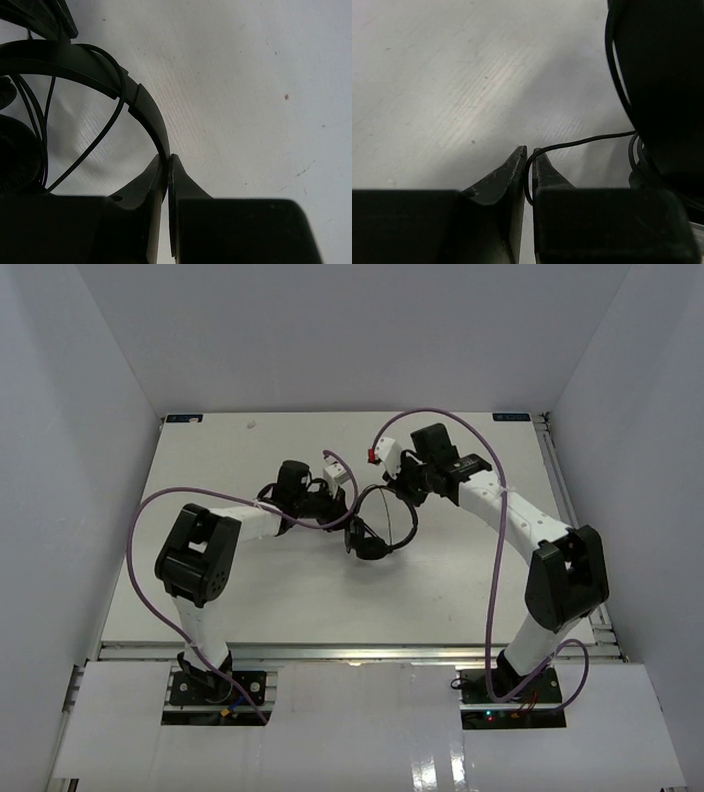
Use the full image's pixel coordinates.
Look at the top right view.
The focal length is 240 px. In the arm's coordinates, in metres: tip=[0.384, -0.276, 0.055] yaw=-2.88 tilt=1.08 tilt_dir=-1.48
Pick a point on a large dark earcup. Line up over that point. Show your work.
Large dark earcup: at (677, 76)
Going straight down, the gripper lands at: (518, 155)
Offset right in the image ≈ 0.016 m
Offset up in the image ≈ 0.016 m
Image right, in the arm's axes = (cos(yaw), sin(yaw)) = (cos(-2.88), sin(-2.88)) = (-0.966, -0.259)
Image up, in the arm's axes = (-sin(yaw), cos(yaw)) = (0.259, -0.966)
Move = offset right × image right + offset up × image up = 0.016 × (-0.966, -0.259) + 0.016 × (0.259, -0.966) = (-0.011, -0.020) m
Target = tip + move = (0.384, -0.276) + (-0.011, -0.020) = (0.373, -0.296) m
Distance to move = √((-0.011)² + (-0.020)²) = 0.023 m
Already lined up (within 0.02 m)? 0.023 ≥ 0.02, so no
